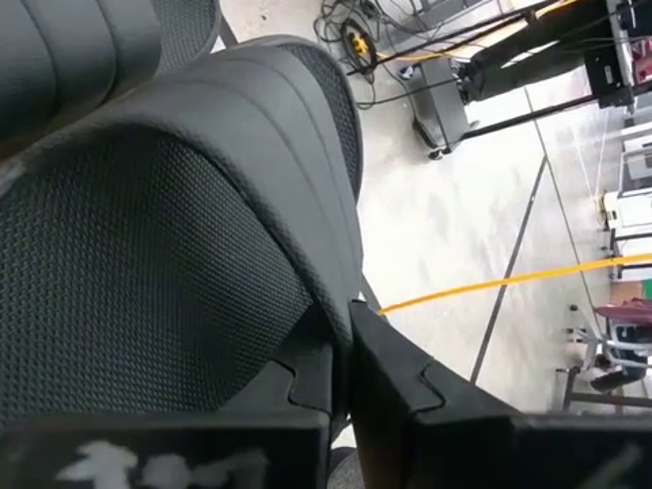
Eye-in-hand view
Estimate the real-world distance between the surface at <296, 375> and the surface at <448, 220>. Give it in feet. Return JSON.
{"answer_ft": 9}
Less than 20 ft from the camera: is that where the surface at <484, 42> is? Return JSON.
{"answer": true}
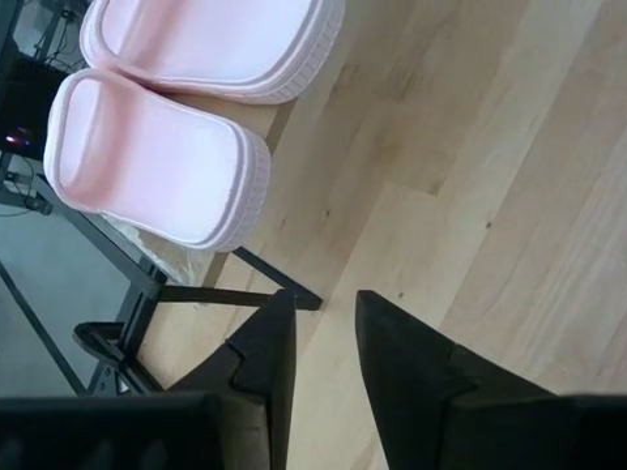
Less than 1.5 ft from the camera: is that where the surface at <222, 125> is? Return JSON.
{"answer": true}
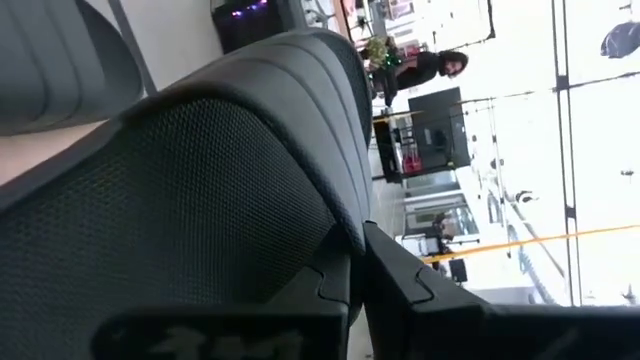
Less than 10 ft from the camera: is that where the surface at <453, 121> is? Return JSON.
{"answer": true}
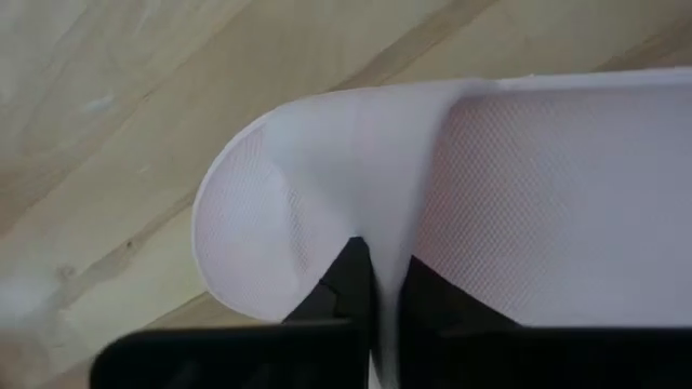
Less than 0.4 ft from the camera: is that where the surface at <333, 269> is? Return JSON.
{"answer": true}
